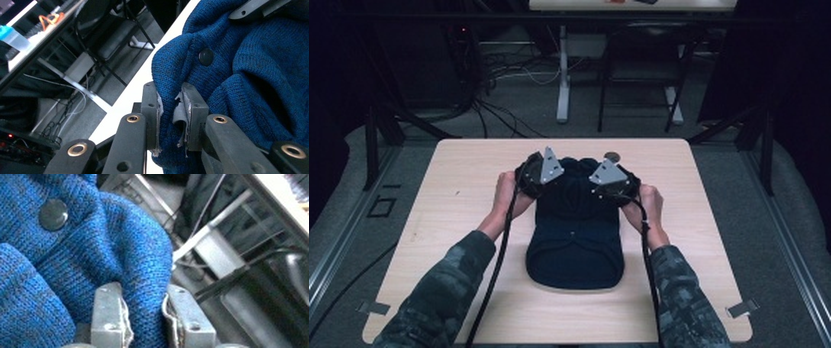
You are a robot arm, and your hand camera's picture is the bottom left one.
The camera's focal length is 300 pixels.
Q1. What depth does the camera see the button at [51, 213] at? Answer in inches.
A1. It's 4.4 inches away.

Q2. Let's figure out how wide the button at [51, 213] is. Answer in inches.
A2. 0.4 inches

